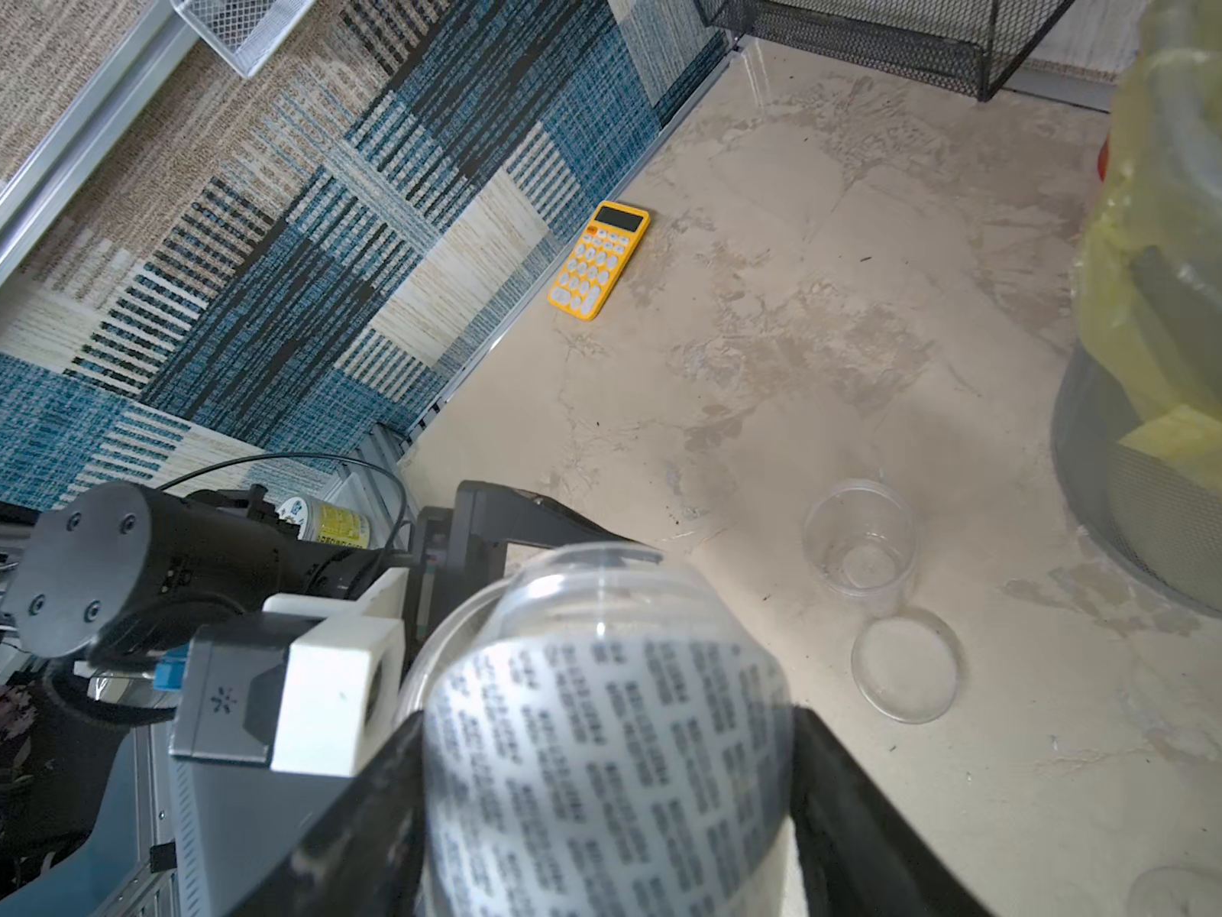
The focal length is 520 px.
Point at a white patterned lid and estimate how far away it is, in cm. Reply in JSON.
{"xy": [606, 794], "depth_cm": 7.4}
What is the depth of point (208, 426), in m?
0.630
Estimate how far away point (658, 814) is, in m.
0.075
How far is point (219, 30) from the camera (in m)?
0.388
